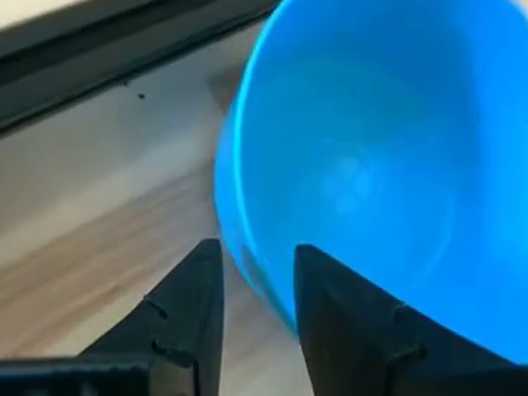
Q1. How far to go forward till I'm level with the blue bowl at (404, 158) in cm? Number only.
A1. 6.8

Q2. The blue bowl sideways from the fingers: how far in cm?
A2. 5.6 right

